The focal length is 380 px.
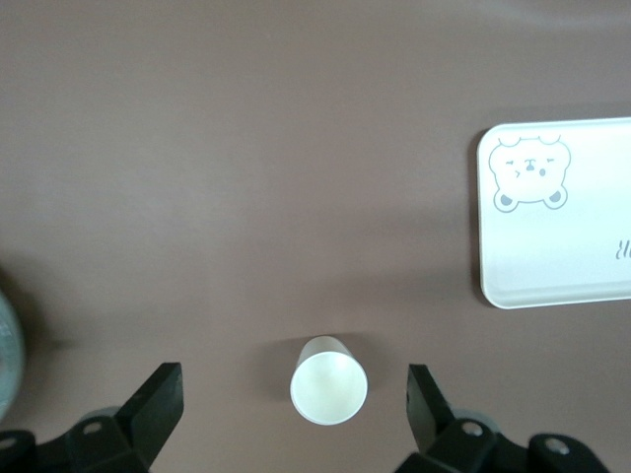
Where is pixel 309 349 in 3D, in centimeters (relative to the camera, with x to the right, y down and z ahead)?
(-1.1, 12.1, 42.4)

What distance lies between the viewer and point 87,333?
0.452m

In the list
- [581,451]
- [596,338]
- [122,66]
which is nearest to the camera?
[581,451]

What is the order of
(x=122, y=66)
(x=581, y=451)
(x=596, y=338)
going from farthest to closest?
1. (x=596, y=338)
2. (x=122, y=66)
3. (x=581, y=451)

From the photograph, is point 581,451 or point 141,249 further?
point 141,249

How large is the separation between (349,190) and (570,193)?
0.890 ft

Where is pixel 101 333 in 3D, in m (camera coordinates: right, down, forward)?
(-0.260, 0.111, 0.452)

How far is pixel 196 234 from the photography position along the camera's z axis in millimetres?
449

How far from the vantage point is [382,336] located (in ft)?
1.541

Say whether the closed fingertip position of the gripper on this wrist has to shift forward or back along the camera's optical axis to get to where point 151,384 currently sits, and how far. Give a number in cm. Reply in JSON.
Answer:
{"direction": "back", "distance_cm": 3.3}

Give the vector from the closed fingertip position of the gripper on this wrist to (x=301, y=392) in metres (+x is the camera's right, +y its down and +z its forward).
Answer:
(-0.007, 0.091, 0.220)

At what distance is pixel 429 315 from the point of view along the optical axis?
47.0 cm

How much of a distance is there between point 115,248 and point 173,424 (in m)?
0.359

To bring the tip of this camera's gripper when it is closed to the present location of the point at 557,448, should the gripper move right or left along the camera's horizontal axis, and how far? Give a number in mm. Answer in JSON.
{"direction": "right", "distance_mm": 70}

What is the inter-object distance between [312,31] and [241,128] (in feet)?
0.454

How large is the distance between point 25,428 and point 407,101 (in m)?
0.601

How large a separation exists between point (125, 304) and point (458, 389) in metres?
0.422

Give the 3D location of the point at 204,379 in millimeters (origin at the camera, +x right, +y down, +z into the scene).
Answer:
(-139, 169, 463)

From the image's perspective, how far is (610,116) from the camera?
1.510ft

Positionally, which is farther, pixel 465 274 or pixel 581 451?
pixel 465 274

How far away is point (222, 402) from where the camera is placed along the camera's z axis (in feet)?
1.530

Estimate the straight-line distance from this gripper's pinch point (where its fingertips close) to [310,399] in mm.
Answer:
242

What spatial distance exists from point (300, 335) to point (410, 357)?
140 mm

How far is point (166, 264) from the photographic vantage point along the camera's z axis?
0.450 m

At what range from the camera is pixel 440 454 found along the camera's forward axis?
95 mm

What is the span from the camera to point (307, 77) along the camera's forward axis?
0.440 m

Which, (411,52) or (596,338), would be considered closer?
(411,52)
